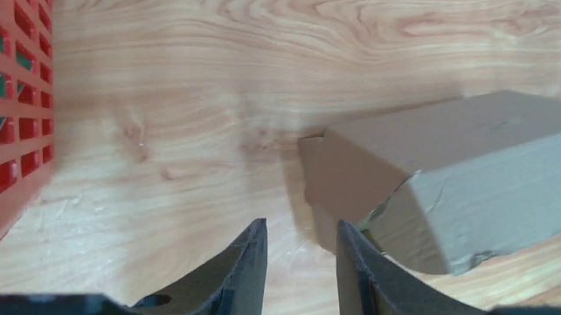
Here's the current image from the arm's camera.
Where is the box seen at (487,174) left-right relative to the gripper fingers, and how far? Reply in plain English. Something like 3.7 inches to the right.
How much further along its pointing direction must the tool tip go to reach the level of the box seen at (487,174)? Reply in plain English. 1.7 inches forward.
